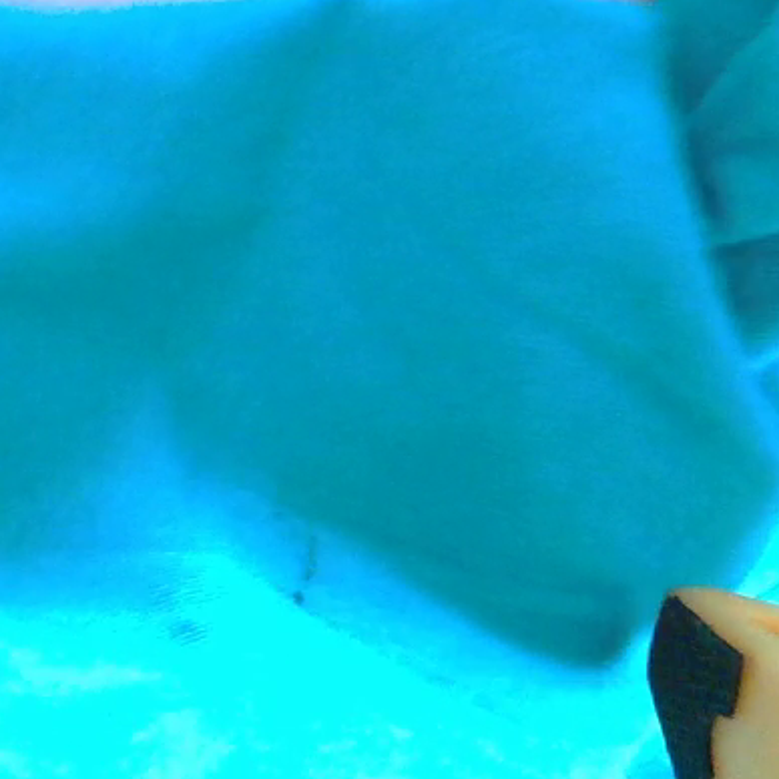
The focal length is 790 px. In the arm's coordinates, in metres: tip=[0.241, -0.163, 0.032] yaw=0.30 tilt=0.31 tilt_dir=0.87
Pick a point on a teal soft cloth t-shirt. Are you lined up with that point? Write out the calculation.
Teal soft cloth t-shirt: pixel (454, 268)
Going straight down, the gripper lands at: (276, 561)
Offset right in the picture ≈ 0.023 m
Offset up in the picture ≈ 0.040 m
Picture right, in the arm's axes = (cos(yaw), sin(yaw)) = (cos(0.30), sin(0.30)) = (0.955, 0.296)
Picture up, in the arm's axes = (-sin(yaw), cos(yaw)) = (-0.296, 0.955)
Move = offset right · picture right + offset up · picture up = 0.023 · (0.955, 0.296) + 0.040 · (-0.296, 0.955) = (0.010, 0.045) m
Goal = tip + move = (0.241, -0.163) + (0.010, 0.045) = (0.251, -0.118) m
Distance to move = √(0.010² + 0.045²) = 0.046 m
Lined up (within 0.02 m)? 0.046 ≥ 0.02, so no
